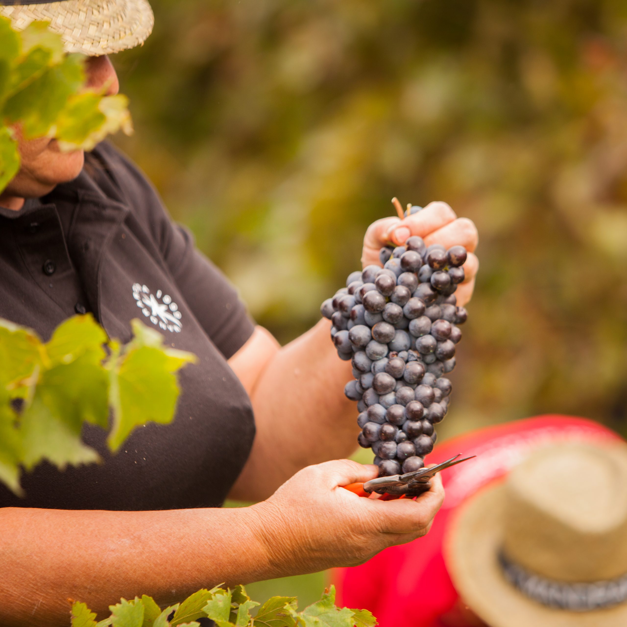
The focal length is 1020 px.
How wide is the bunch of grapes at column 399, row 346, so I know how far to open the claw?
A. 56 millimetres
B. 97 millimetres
B
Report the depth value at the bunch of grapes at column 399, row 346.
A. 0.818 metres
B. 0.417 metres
A
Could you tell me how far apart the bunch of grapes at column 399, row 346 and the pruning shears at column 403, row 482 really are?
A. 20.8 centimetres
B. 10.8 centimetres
B
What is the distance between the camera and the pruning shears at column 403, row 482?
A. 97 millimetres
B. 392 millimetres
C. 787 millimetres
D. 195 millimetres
C
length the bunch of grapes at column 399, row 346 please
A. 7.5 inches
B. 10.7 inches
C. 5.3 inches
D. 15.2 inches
A
